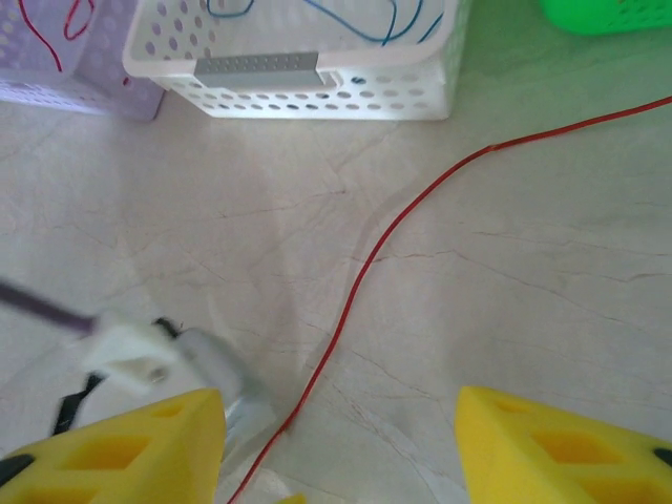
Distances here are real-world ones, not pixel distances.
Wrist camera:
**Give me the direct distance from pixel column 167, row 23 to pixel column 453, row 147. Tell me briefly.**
It's about 8.5 inches.

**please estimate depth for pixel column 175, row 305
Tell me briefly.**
Somewhere near 12.3 inches.

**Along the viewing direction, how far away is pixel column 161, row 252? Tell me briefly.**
12.9 inches.

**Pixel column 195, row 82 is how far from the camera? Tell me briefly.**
10.1 inches, roughly.

